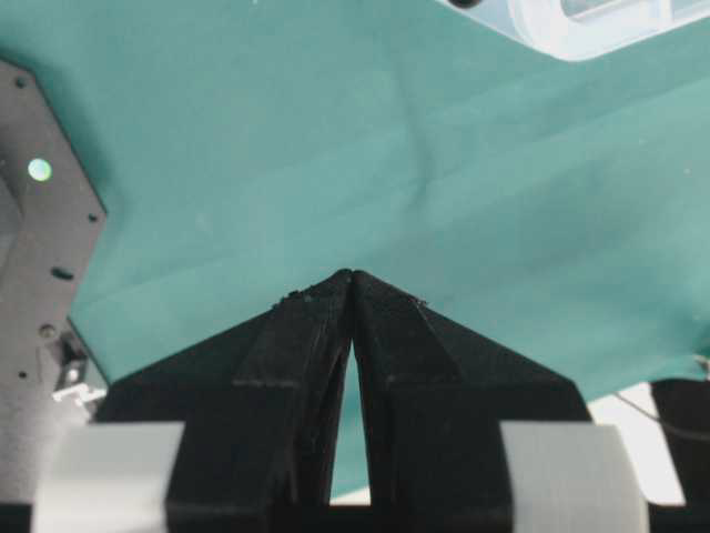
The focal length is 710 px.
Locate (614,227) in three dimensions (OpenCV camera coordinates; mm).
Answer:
(187, -24, 489)

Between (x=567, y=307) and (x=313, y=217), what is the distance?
0.203m

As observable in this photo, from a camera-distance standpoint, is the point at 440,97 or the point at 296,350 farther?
the point at 440,97

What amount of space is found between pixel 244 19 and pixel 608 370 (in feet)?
1.221

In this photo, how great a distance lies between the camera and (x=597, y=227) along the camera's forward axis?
0.486 m

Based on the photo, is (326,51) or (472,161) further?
(472,161)

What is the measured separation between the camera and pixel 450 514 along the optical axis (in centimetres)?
7.2

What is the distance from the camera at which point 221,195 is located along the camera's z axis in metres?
0.424

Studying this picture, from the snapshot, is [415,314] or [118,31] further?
[118,31]

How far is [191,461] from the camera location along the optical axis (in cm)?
7.7

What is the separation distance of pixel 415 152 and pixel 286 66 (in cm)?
9.6

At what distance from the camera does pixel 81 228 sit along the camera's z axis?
403mm

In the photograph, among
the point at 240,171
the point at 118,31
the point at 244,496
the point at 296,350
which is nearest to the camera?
the point at 244,496

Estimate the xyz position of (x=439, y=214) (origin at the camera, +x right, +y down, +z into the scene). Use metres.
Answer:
(0.062, -0.031, 0.459)

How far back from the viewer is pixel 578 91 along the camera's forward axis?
43.7 centimetres

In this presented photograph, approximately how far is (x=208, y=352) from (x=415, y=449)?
37 millimetres

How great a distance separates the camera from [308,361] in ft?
0.352

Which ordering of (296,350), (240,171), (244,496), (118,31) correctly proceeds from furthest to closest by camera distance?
(240,171) > (118,31) > (296,350) > (244,496)

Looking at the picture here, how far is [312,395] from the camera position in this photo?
0.365ft

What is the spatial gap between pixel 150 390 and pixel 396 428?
3.2 cm

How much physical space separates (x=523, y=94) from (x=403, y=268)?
13.3 centimetres

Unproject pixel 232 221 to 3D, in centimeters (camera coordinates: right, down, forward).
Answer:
(-6.8, -2.5, 43.3)

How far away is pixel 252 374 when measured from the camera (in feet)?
0.321
